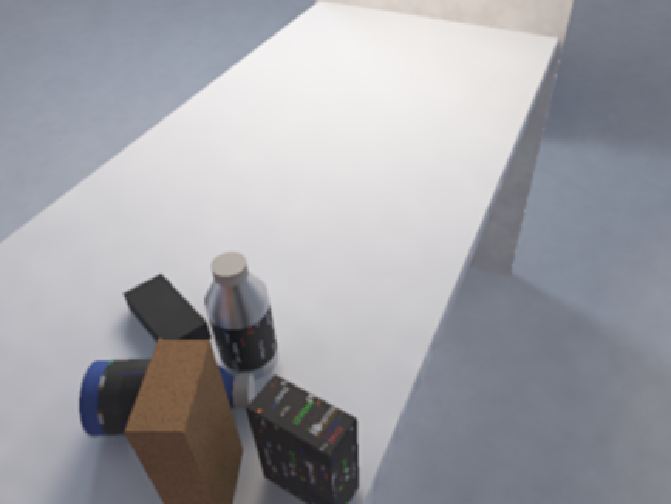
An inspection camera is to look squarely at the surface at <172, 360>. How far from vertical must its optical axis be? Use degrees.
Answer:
0°.
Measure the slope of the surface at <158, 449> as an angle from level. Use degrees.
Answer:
90°.
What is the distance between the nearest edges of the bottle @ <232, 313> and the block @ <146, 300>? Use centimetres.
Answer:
2 cm.
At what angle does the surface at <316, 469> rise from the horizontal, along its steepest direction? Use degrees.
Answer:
90°.
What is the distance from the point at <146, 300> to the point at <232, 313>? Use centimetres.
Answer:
16 cm.
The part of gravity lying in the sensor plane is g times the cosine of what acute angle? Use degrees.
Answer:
43°.
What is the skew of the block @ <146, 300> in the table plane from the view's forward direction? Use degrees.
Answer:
38°.
